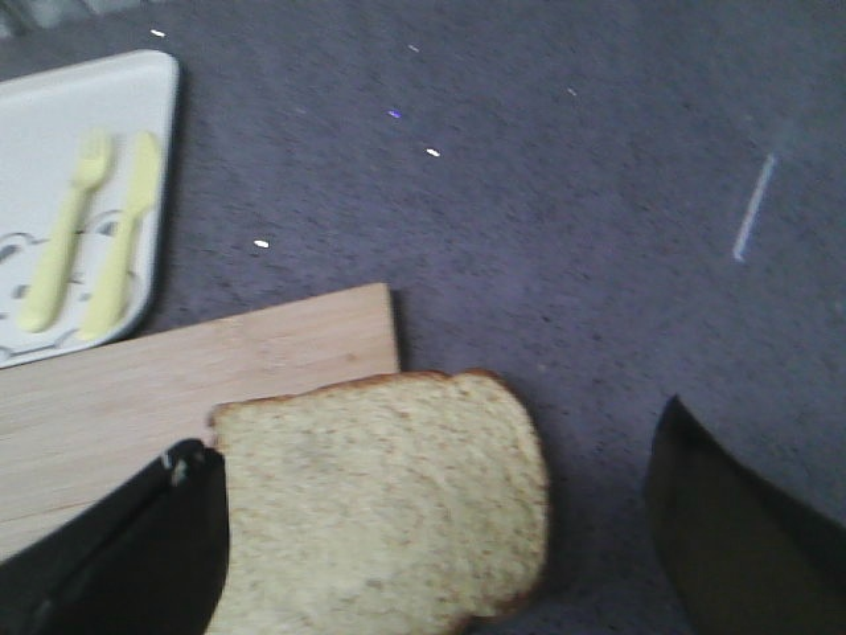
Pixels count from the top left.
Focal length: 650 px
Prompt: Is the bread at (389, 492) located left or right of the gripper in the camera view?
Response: left

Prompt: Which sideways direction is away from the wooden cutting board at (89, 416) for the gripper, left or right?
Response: right

